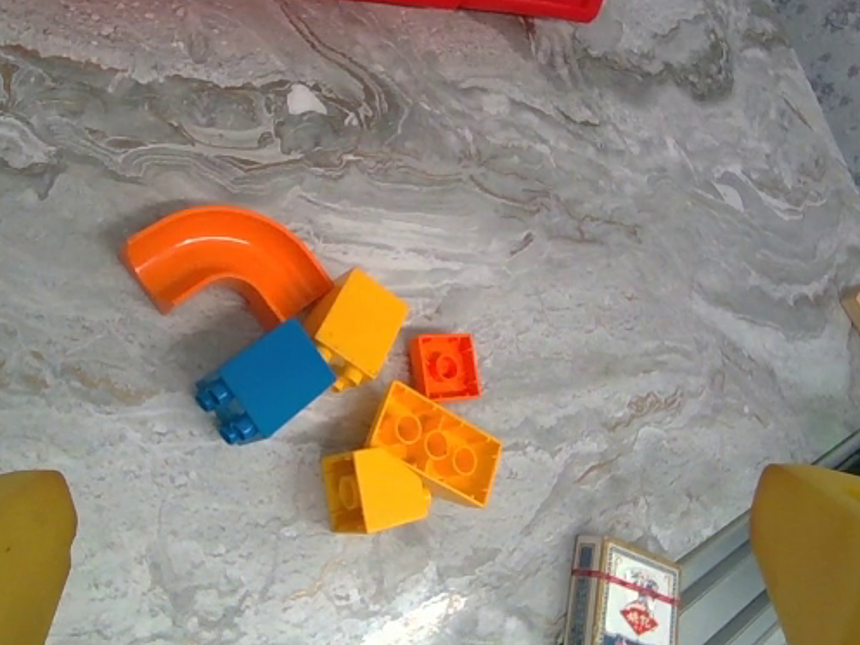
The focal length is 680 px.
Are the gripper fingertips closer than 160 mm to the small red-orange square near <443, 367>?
No

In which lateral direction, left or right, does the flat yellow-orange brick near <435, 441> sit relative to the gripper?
right

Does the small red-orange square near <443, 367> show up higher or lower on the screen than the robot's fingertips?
Higher

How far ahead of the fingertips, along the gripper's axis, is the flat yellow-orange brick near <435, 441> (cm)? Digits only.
17.0

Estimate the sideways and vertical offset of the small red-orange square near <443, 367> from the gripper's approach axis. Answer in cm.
1.8 to the right, 12.3 down

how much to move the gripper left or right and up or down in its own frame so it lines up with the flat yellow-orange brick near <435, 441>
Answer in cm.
1.3 to the right, 13.7 down

